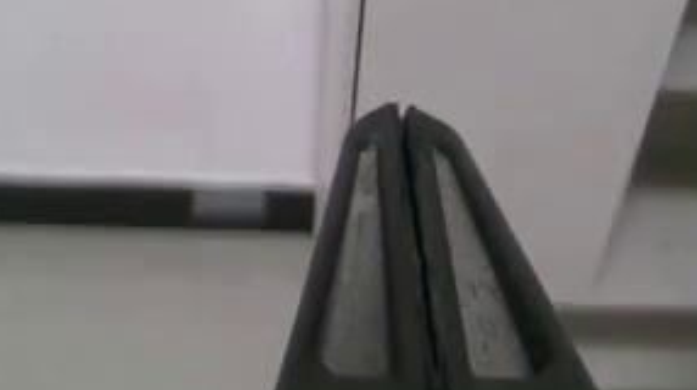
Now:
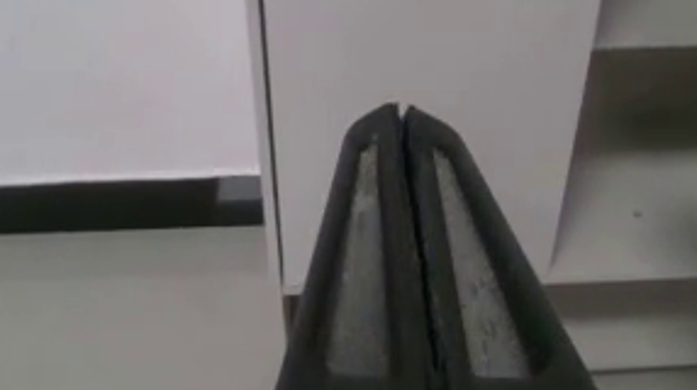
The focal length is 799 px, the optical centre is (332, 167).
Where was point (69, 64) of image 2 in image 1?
[126, 65]
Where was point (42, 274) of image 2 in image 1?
[79, 269]
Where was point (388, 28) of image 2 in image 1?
[477, 56]
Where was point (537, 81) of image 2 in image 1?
[605, 116]
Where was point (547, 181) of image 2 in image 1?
[600, 210]
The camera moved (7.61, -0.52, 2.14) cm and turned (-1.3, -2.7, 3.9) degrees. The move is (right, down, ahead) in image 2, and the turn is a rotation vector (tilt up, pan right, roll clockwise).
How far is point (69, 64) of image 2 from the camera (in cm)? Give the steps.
In image 1: (126, 65)
Lens distortion: small
Corrected for the turn = (126, 65) rotated by (1.3, 2.7, -3.9) degrees = (158, 61)
Shift in x = 158 - 69 = 89 px
Pixels from centre = 158 - 332 = -174 px
Depth = (focal length × move right - pixels from centre × move ahead) / shift = (799 × 7.61 - (-174) × 2.14) / 89 = (6080.39 - (-372.36)) / 89 = 6452.75 / 89 = 72.5 cm
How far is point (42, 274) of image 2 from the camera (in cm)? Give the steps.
In image 1: (79, 269)
Lens distortion: small
Corrected for the turn = (79, 269) rotated by (1.3, 2.7, -3.9) degrees = (127, 265)
Shift in x = 127 - 42 = 85 px
Pixels from centre = 127 - 332 = -205 px
Depth = (focal length × move right - pixels from centre × move ahead) / shift = (799 × 7.61 - (-205) × 2.14) / 85 = (6080.39 - (-438.7)) / 85 = 6519.09 / 85 = 76.7 cm
